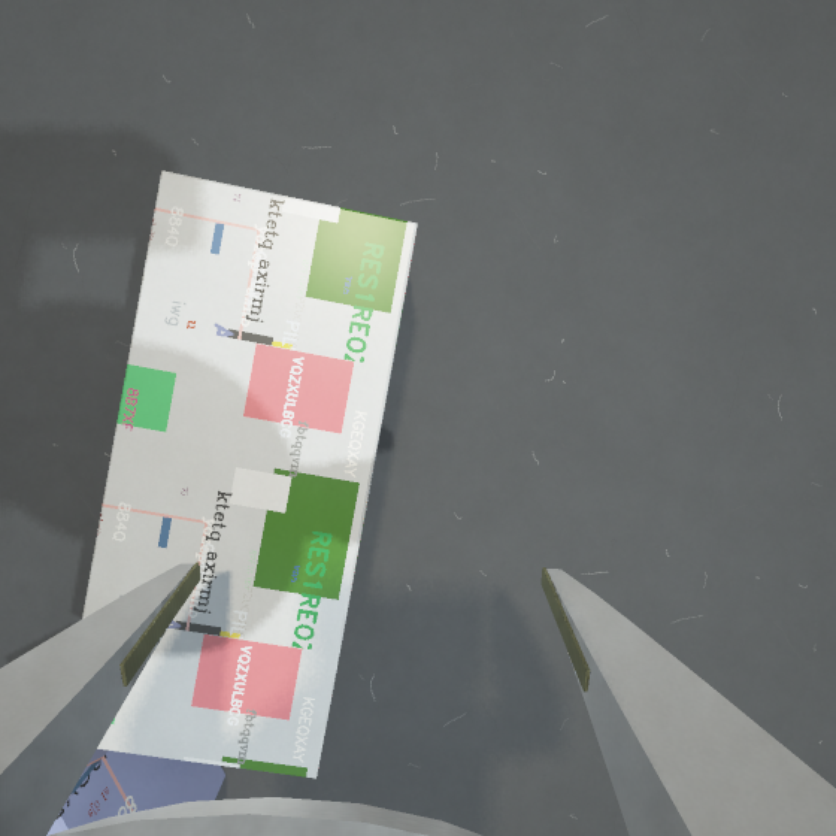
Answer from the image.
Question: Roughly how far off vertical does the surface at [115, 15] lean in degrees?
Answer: ~90°.

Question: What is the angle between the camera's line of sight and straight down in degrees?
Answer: ~4°.

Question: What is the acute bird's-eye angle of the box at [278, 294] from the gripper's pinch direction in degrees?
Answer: ~81°.

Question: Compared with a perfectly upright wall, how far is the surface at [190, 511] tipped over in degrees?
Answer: ~90°.

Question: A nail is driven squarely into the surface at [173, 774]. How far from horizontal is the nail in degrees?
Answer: ~0°.

